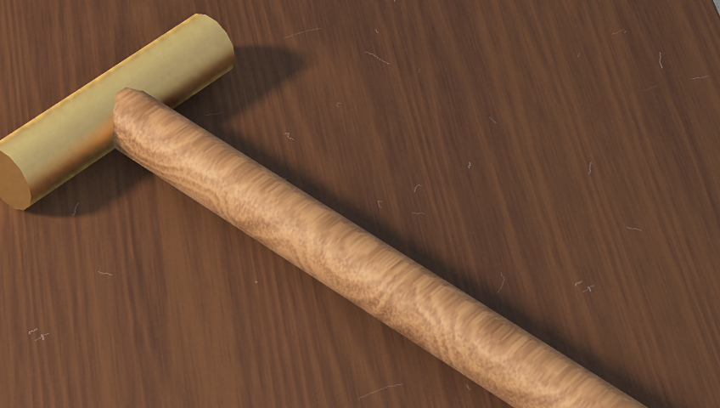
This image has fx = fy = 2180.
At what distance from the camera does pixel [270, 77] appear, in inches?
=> ~34.8 in
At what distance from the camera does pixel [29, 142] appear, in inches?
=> ~31.9 in
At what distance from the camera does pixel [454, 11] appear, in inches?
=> ~36.2 in
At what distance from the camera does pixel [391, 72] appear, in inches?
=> ~35.0 in
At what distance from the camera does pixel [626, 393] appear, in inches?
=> ~28.9 in
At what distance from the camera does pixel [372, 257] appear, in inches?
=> ~30.5 in
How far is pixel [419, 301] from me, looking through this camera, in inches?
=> ~30.0 in
